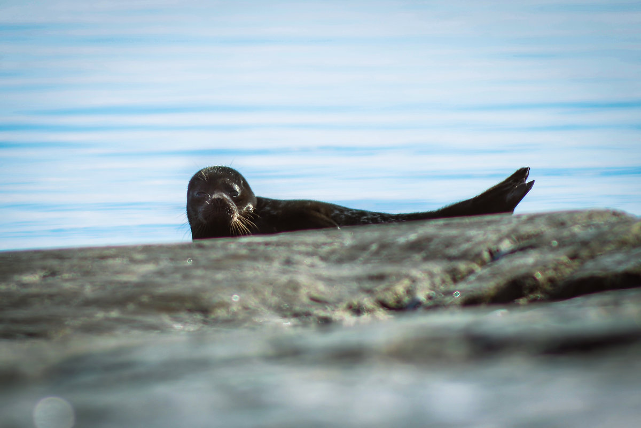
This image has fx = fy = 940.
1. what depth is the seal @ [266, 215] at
2.78 m.
